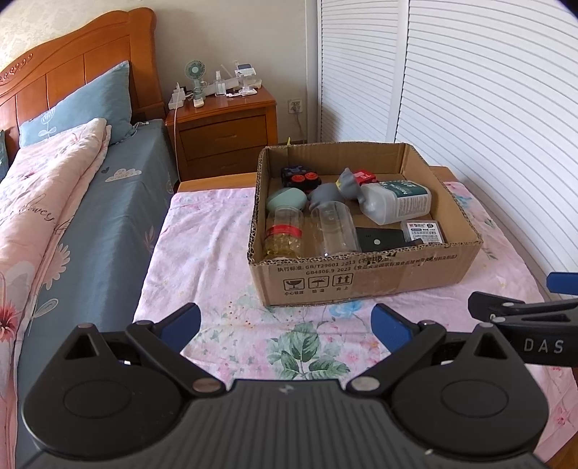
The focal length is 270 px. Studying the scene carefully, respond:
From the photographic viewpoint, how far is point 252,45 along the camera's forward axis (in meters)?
1.11

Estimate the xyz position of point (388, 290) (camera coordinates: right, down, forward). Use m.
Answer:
(0.112, 0.053, 0.279)

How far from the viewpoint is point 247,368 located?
0.804ft

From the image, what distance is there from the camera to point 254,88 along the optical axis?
3.729 ft

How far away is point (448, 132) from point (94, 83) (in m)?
1.32

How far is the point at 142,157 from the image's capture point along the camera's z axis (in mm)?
779

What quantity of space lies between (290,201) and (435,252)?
0.20 m

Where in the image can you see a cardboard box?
(361, 281)

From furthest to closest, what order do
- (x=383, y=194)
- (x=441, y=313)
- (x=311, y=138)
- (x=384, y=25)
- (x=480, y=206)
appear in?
(x=311, y=138) > (x=384, y=25) > (x=480, y=206) > (x=383, y=194) > (x=441, y=313)

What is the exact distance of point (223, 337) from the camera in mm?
266

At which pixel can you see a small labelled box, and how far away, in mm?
[425, 230], 320 mm

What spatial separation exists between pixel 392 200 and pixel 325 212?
84 millimetres

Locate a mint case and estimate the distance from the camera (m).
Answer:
[287, 198], 0.364 m

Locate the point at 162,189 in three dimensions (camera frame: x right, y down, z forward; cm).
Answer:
(-44.2, -18.6, 87.3)

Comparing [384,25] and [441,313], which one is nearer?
[441,313]

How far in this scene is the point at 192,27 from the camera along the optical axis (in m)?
0.95

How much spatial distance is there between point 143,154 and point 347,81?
2.911ft

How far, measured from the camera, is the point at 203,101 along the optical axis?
101.5 centimetres

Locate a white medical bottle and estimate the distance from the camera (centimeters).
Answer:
(397,200), 30.7 centimeters

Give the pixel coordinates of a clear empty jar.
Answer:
(334, 227)

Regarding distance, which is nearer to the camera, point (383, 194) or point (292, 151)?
point (383, 194)

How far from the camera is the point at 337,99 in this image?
3.807 ft

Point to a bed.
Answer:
(54, 201)
